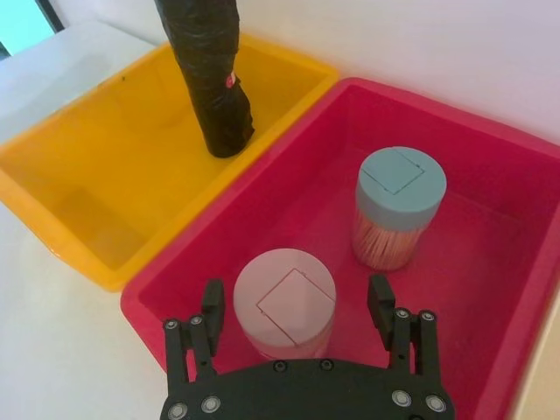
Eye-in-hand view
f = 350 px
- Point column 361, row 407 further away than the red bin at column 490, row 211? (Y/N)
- N
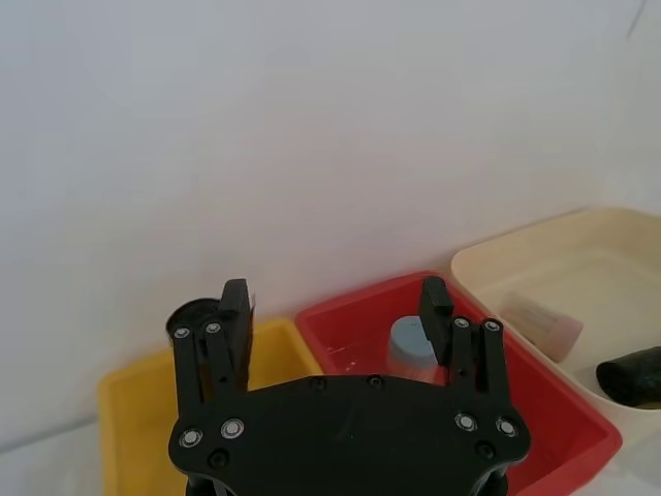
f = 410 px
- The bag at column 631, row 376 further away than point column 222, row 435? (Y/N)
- Y
